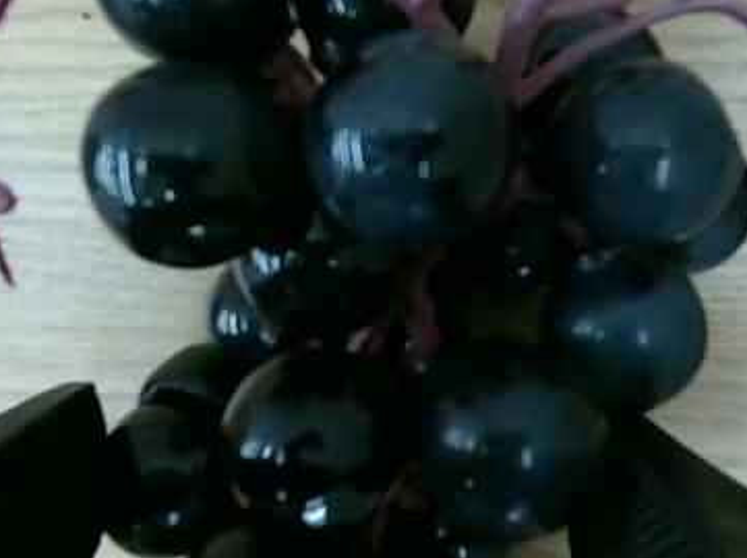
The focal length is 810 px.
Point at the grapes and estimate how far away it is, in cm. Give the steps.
Pixel: (402, 218)
Edge pixels: (383, 38), (435, 246)
Size in pixels = sqrt((435 - 383)^2 + (246 - 38)^2) = 214 px
Physical size ≈ 2.0 cm
Depth = focal length * physical size / size in pixels = 810 * 2.0 / 214 = 7.6 cm
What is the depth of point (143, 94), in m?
0.081
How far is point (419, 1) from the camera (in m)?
0.082
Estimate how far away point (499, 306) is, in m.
0.123
